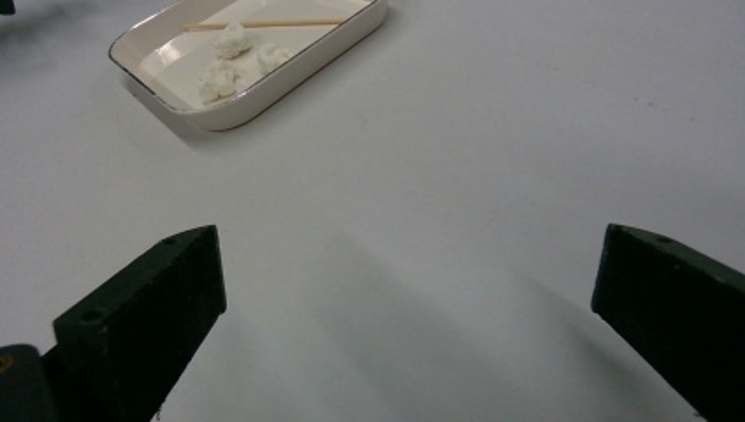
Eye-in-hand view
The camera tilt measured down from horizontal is 51°.
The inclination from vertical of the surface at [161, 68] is 89°.
